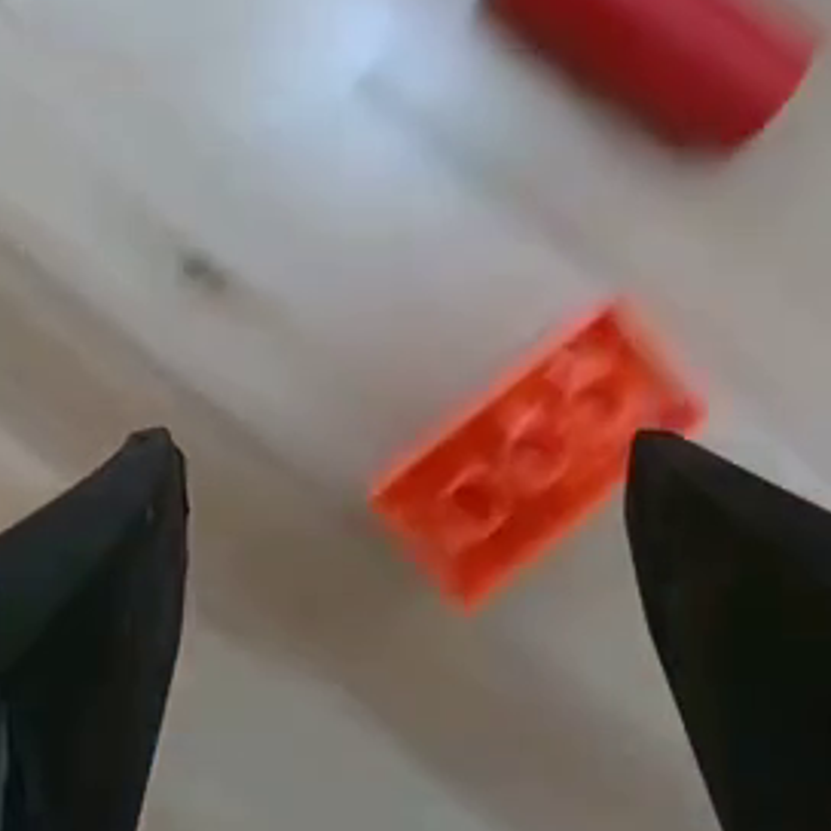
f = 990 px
> Would the orange block located at (514, 475) go between two walls 2 inches apart? True or false?
true
> Determine the length of the orange block located at (514, 475).
2.4 inches
> So how far away from us is the red block located at (655, 32) in this picture?
7.5 inches
> Give the depth of the orange block located at (514, 475) relative to the camera.
7.7 inches
